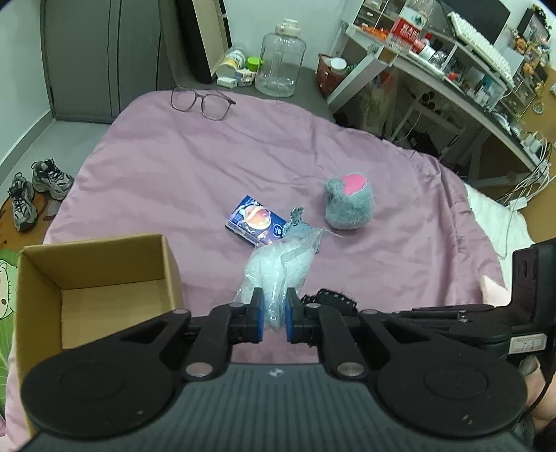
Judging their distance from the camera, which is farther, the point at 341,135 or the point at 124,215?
the point at 341,135

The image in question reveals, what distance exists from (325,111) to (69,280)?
0.709 m

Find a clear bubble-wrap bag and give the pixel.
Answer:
(278, 268)

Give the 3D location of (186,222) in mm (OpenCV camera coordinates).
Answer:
(-115, -12, 324)

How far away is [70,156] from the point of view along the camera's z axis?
87.8cm

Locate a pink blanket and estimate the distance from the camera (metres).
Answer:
(174, 181), 0.353 metres

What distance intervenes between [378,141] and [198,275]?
505 millimetres

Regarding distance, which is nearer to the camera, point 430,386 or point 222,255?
point 430,386

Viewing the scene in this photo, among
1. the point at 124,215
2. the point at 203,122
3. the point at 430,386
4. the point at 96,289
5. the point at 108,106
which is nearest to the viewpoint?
the point at 430,386

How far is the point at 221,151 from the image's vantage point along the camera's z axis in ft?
1.333

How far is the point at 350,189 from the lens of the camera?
340 millimetres

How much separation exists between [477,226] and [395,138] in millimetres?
572

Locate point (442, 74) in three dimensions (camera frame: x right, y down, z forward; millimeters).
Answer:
(415, -389, 454)

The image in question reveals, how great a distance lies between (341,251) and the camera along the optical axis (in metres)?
0.357

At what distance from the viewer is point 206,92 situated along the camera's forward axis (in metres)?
0.485

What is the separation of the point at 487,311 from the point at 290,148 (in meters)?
0.400

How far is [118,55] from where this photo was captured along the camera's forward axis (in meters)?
0.776

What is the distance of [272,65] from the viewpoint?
1.972ft

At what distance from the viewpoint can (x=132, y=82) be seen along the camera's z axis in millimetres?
903
